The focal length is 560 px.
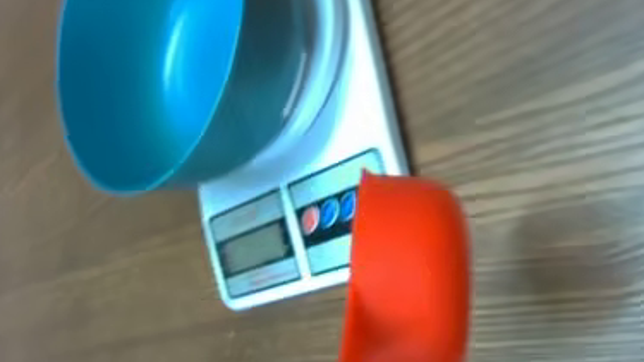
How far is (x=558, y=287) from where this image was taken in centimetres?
24.2

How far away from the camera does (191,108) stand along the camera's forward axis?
0.369 meters

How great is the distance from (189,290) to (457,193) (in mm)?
225

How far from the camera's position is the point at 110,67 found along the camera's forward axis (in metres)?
0.361

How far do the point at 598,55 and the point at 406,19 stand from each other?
10.8 cm

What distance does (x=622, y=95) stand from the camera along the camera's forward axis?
0.234 metres

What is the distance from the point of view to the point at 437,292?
0.126 metres

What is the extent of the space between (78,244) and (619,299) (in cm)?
46.2

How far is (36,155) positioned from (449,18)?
18.67 inches

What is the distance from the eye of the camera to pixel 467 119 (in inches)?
11.08

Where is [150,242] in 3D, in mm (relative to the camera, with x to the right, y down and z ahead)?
(-136, 50, 452)

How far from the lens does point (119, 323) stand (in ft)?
1.546

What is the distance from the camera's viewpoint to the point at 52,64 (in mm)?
591

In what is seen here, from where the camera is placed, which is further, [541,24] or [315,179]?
[315,179]

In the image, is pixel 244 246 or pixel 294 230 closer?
pixel 294 230

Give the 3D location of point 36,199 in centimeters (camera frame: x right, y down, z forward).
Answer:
(-29.0, 2.1, 59.0)

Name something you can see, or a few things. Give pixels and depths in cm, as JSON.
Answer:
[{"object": "scale", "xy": [315, 210], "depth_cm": 31.6}, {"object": "scoop", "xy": [402, 287], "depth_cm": 12.5}]

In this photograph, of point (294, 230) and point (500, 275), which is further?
point (294, 230)
